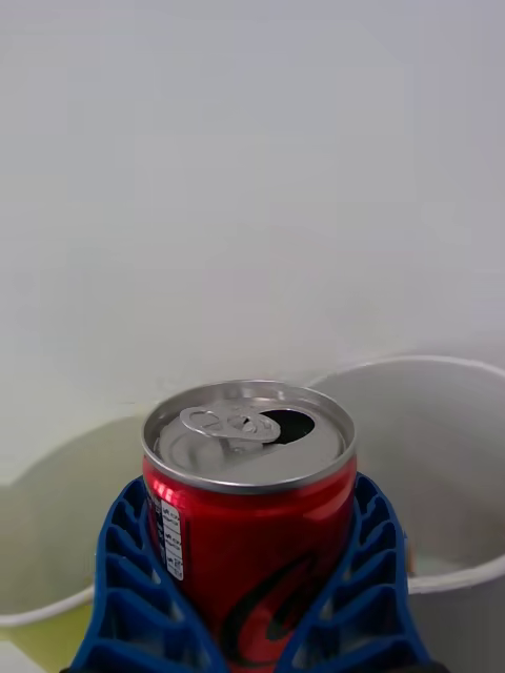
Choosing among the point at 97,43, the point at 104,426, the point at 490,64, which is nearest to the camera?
the point at 490,64

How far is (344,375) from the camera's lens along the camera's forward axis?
35.0 centimetres

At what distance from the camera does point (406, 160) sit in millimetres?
306

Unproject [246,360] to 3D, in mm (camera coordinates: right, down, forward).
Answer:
(-4, 20, 365)

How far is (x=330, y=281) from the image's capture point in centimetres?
33.5

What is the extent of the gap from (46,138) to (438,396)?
38.2 cm

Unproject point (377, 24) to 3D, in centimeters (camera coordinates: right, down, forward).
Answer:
(8.7, -21.6, 28.1)

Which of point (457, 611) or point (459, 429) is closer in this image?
point (457, 611)

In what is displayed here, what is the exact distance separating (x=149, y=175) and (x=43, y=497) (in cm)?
28.8

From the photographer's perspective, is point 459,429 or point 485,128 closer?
point 485,128

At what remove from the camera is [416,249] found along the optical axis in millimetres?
321

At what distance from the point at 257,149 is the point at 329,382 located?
0.197m

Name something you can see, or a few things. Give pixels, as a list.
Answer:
- can [253,504]

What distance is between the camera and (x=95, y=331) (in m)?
0.378

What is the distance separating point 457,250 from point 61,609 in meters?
0.354

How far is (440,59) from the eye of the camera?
28.1cm

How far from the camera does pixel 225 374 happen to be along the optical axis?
0.373m

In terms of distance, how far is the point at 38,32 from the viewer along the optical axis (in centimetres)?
30.8
